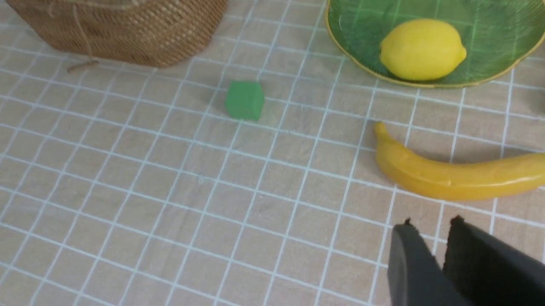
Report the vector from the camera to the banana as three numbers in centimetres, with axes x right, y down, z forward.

(21.4, 1.6, 36.6)

